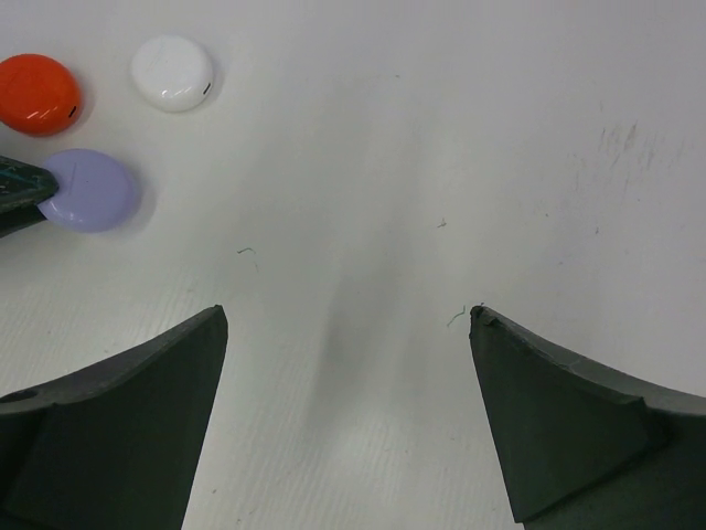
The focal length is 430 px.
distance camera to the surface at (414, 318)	10.4 in
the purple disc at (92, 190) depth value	9.2 in
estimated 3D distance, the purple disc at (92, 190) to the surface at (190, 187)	2.1 in
